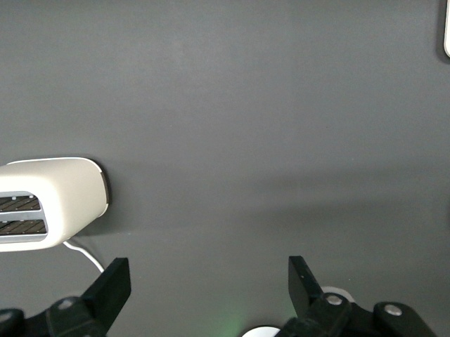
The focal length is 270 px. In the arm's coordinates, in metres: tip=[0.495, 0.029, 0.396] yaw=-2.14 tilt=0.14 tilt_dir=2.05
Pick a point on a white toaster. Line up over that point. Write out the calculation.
White toaster: at (49, 206)
Going straight down, the gripper lands at: (236, 160)
Gap right in the picture ≈ -0.294 m
Gap up in the picture ≈ -0.045 m
Picture right, in the arm's axes = (cos(yaw), sin(yaw)) = (cos(-2.14), sin(-2.14)) = (-0.539, -0.842)
Picture up, in the arm's axes = (-sin(yaw), cos(yaw)) = (0.842, -0.539)
Move = gap right × picture right + gap up × picture up = -0.294 × (-0.539, -0.842) + (-0.045) × (0.842, -0.539) = (0.121, 0.272) m
Target = tip + move = (0.495, 0.029) + (0.121, 0.272) = (0.616, 0.301) m
Distance to move = √(0.121² + 0.272²) = 0.298 m
Lined up before the move (within 0.02 m)? 0.298 ≥ 0.02, so no
